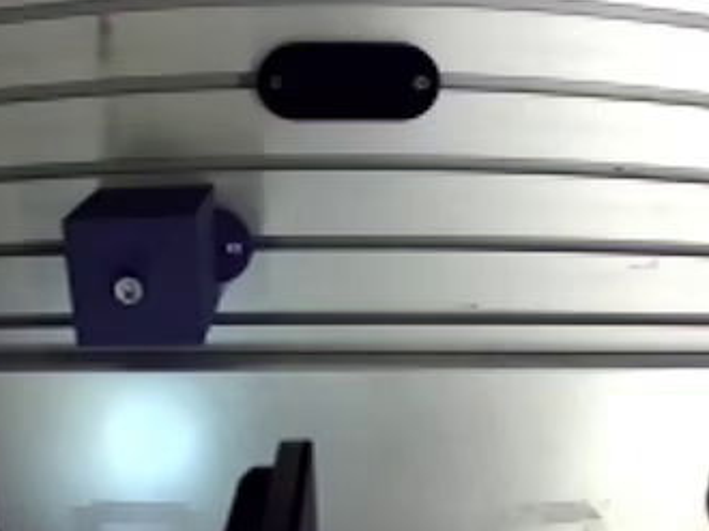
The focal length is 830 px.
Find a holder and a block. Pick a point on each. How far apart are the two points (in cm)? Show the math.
Holder: pixel (349, 80), depth ≈ 45.2 cm
Block: pixel (140, 267), depth ≈ 43.2 cm
Gap in the image plane ≈ 15.6 cm
Depth gap = 45.2 - 43.2 = 2.0 cm
Total distance = √(gap in the image plane² + depth gap²) = √(15.6² + 2.0²) = 15.7 cm
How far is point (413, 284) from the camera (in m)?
0.517
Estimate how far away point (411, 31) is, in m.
0.450
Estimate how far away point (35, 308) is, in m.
0.513
